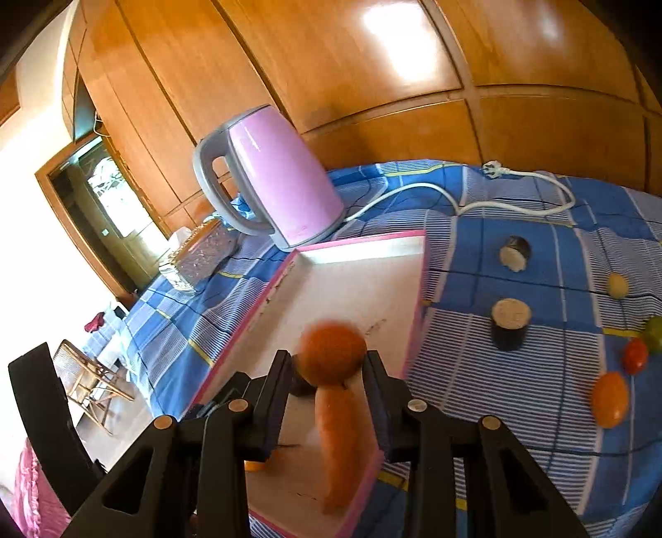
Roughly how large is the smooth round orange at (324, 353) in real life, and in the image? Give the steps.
Actual span ≈ 3.1 cm
Endpoints: (297, 353), (365, 353)
Span in pixels = 365 - 297 = 68 px
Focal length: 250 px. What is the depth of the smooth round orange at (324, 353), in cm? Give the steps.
Depth = focal length × actual span / span in pixels = 250 × 3.1 / 68 = 11.4 cm
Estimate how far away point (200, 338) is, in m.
0.345
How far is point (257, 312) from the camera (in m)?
0.298
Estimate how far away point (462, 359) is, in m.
0.174
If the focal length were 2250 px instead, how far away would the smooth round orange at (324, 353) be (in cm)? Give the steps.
Depth = focal length × actual span / span in pixels = 2250 × 3.1 / 68 = 102.6 cm
